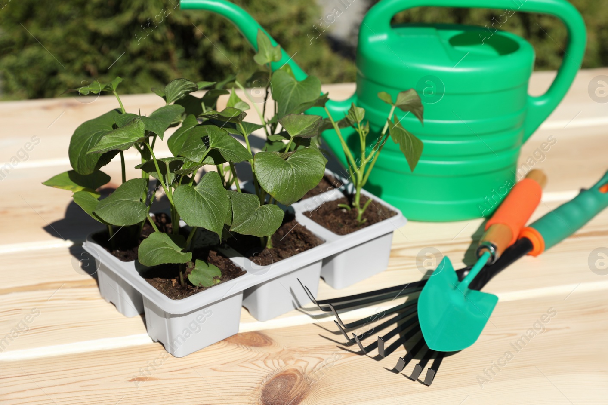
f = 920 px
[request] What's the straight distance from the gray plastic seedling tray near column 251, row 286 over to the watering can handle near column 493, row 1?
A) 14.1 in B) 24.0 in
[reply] A
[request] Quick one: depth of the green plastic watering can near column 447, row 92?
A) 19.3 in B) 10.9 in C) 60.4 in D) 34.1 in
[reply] D
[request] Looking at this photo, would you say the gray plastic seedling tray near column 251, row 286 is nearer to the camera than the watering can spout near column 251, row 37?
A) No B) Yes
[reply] B
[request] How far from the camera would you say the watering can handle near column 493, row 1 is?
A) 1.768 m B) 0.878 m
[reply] B
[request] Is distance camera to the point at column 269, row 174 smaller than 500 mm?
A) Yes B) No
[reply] B
